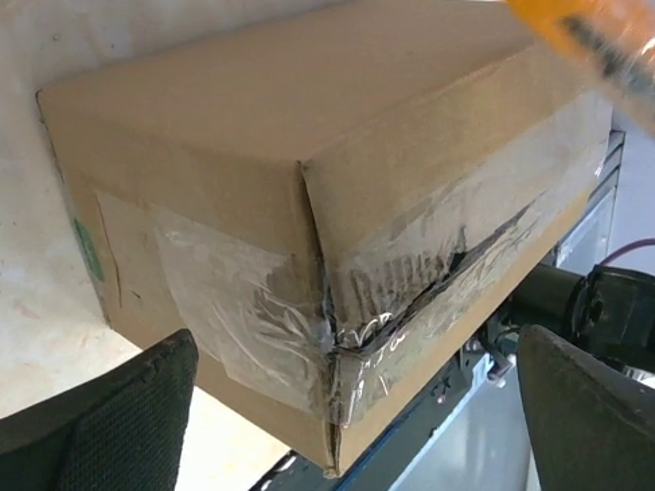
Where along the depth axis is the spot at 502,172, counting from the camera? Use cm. The spot at 502,172 is at a depth of 18.0 cm.
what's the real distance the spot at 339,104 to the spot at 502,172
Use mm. Taking depth into account, the spot at 339,104 and the spot at 502,172 are 64 mm apart.
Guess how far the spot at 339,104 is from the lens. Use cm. From the viewpoint of this photo, the spot at 339,104 is 14.4 cm away.
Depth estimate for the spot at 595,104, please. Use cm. Relative to the camera, the spot at 595,104 sits at a depth of 23.7 cm.
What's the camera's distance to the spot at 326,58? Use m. The camera is separated from the spot at 326,58 by 0.184 m.
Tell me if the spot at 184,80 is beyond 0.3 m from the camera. no
